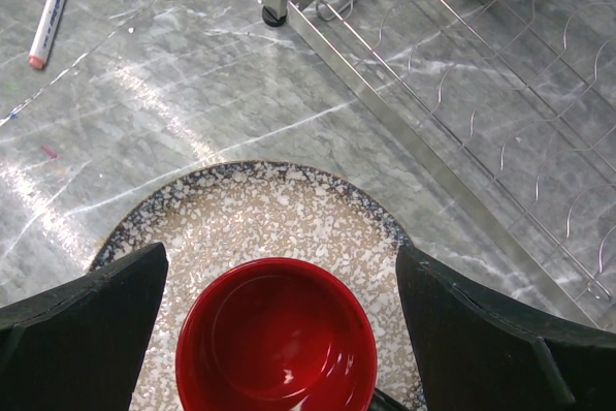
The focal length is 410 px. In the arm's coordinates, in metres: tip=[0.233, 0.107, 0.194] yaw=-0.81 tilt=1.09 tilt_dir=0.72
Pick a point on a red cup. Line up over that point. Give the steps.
Red cup: pixel (278, 356)
Spot straight below the gripper: (275, 266)
Gap right in the picture ~ 0.004 m
Gap up in the picture ~ -0.060 m
Picture right, in the arm's axes = (cos(yaw), sin(yaw)) = (cos(-0.81), sin(-0.81)) = (0.689, -0.724)
Picture up, in the arm's axes = (-sin(yaw), cos(yaw)) = (0.724, 0.689)
Move = gap right * picture right + gap up * picture up = 0.004 * (0.689, -0.724) + (-0.060) * (0.724, 0.689) = (-0.041, -0.044) m
Goal = tip + move = (0.233, 0.107) + (-0.041, -0.044) = (0.192, 0.063) m
Length of the move = sqrt((-0.041)**2 + (-0.044)**2) = 0.060 m
Lined up already (within 0.02 m)? 0.060 >= 0.02, so no
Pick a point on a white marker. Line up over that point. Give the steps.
White marker: pixel (39, 54)
Spot straight below the gripper: (275, 266)
Gap right in the picture ~ -0.203 m
Gap up in the picture ~ 0.185 m
Picture right, in the arm's axes = (cos(yaw), sin(yaw)) = (cos(-0.81), sin(-0.81)) = (0.689, -0.724)
Picture up, in the arm's axes = (-sin(yaw), cos(yaw)) = (0.724, 0.689)
Move = gap right * picture right + gap up * picture up = -0.203 * (0.689, -0.724) + 0.185 * (0.724, 0.689) = (-0.006, 0.274) m
Goal = tip + move = (0.233, 0.107) + (-0.006, 0.274) = (0.227, 0.381) m
Length of the move = sqrt((-0.006)**2 + 0.274**2) = 0.274 m
Lined up already (within 0.02 m)? 0.274 >= 0.02, so no
